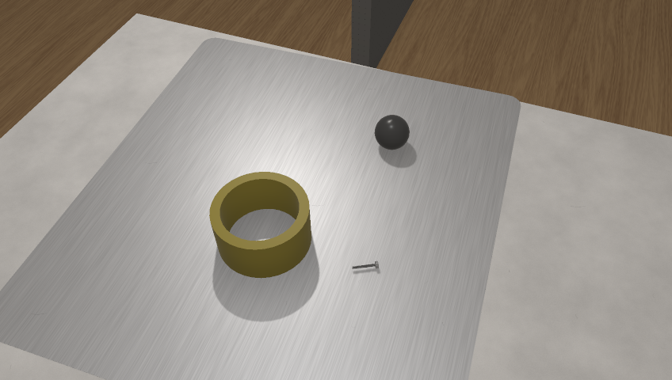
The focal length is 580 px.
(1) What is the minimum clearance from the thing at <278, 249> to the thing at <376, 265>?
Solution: approximately 4.8 centimetres
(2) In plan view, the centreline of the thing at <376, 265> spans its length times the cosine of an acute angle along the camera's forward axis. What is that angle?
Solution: approximately 83 degrees
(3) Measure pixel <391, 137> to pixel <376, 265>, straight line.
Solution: approximately 15.7 centimetres
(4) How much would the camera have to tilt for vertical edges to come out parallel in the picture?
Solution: approximately 49 degrees
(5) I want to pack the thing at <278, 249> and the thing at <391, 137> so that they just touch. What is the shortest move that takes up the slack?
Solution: approximately 12.3 centimetres
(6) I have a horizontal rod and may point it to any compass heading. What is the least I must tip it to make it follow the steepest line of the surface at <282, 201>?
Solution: approximately 90 degrees
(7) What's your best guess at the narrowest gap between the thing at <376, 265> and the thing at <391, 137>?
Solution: approximately 14.7 centimetres
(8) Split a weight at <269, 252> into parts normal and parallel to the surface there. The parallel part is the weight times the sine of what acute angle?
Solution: approximately 89 degrees
